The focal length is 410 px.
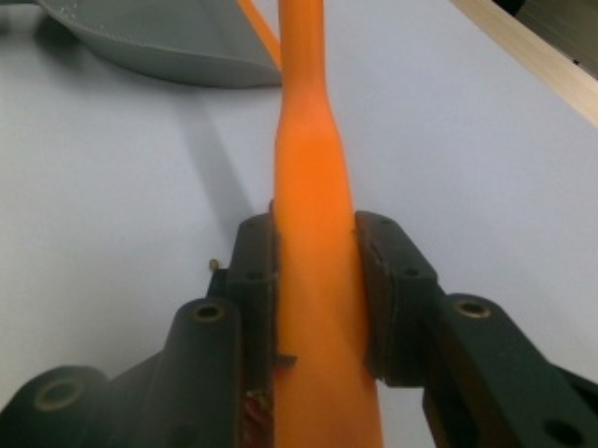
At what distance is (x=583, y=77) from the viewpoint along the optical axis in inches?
14.55

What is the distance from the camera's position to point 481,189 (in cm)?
22.9

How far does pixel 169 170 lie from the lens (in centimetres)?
20.1

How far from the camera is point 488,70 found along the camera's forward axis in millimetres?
313

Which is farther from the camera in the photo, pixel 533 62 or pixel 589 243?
pixel 533 62

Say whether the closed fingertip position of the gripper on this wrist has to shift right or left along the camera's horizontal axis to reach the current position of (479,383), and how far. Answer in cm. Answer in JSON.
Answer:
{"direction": "right", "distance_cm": 2.1}

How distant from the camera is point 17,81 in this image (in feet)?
0.733

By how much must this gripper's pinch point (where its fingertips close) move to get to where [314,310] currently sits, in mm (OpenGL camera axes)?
(1, -12, 27)

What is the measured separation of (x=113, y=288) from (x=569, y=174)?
0.845ft

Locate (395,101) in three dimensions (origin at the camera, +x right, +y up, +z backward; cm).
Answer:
(6.2, 8.0, -26.9)

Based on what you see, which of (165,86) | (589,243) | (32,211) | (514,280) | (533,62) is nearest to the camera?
(32,211)

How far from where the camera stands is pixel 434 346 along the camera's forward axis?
72 millimetres

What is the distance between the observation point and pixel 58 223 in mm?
172

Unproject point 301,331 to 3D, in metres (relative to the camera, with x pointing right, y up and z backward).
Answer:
(0.000, -0.022, -0.084)

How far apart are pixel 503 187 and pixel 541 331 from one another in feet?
0.283

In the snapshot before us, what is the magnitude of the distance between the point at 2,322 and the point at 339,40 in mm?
278

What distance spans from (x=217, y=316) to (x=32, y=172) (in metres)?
0.168

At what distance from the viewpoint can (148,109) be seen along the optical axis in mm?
227

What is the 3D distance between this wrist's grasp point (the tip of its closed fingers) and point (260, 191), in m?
0.095

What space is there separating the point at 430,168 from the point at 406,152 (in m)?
0.017

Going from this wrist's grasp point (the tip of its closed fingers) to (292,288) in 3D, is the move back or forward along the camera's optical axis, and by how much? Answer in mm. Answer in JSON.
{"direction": "back", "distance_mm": 24}

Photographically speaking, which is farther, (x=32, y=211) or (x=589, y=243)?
(x=589, y=243)

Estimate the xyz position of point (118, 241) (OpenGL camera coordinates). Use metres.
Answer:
(-0.078, -0.008, -0.171)

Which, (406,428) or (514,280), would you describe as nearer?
(406,428)

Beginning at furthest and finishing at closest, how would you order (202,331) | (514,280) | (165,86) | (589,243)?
(165,86) → (589,243) → (514,280) → (202,331)

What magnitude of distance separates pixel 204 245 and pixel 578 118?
0.273 metres

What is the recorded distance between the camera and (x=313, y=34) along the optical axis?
103mm
